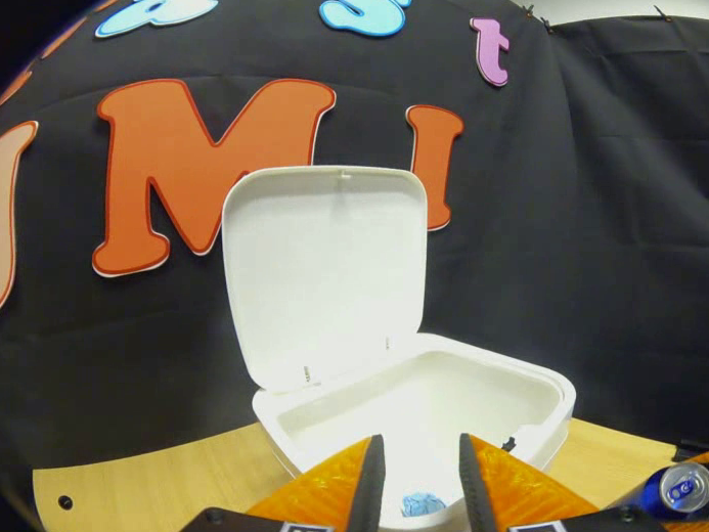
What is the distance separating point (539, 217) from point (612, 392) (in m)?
0.42

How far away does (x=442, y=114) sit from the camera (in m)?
0.42

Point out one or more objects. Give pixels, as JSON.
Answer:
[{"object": "can", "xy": [678, 490]}]

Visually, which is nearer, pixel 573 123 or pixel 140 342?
pixel 140 342

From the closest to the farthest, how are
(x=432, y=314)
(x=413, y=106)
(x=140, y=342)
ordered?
1. (x=140, y=342)
2. (x=413, y=106)
3. (x=432, y=314)

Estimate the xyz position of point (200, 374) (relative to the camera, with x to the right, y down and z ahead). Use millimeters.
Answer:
(-170, 123, 303)

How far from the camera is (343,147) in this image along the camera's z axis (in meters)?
0.36

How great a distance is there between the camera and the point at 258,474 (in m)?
0.29

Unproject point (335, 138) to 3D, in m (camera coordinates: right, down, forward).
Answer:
(-0.028, -0.165, 0.350)

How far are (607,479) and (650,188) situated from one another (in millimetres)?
569

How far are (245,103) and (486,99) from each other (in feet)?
1.23

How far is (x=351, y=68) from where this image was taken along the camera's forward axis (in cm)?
34.0

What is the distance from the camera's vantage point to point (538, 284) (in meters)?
0.52

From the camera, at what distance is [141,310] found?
0.870 feet

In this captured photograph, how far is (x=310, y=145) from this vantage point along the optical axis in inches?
13.20

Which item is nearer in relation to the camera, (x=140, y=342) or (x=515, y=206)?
(x=140, y=342)

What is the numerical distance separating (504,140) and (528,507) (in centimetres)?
54.3

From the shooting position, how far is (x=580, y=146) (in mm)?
440
